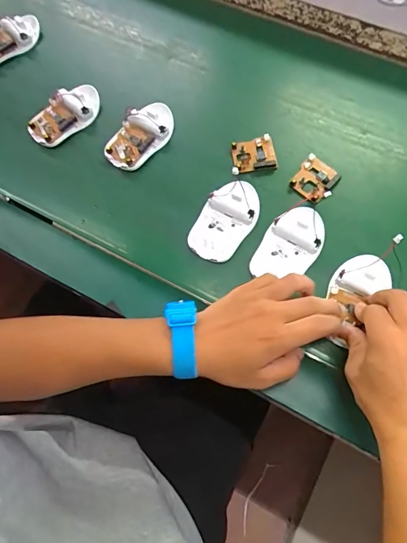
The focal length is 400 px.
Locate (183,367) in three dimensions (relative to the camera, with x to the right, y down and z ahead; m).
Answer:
(-0.017, 0.084, 0.346)

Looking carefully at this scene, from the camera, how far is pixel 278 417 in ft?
3.466

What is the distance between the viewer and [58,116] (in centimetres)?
50.1

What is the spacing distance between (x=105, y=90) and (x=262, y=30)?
23.6cm

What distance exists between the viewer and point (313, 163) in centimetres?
46.5

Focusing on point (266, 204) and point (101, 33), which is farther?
point (101, 33)

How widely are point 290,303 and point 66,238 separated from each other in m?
0.258

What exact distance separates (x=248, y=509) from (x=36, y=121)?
3.324 feet

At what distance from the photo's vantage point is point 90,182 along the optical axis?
1.577 feet

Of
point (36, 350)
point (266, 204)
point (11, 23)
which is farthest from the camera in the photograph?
point (11, 23)

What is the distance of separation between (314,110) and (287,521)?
0.973 meters

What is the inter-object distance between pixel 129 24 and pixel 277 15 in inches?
8.31

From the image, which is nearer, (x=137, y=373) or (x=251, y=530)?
(x=137, y=373)

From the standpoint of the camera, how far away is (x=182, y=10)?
56.0 centimetres

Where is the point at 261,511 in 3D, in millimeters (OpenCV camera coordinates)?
(149, 612, 1013)

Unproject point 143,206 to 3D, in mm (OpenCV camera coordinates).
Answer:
(-70, -76, 462)

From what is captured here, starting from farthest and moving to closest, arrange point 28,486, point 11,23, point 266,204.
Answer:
point 11,23 → point 266,204 → point 28,486

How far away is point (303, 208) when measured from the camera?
430mm

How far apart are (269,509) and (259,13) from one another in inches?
42.54

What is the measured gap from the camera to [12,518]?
329 mm

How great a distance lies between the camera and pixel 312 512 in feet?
3.338

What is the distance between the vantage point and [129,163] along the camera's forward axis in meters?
0.470

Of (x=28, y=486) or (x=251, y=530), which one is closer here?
(x=28, y=486)
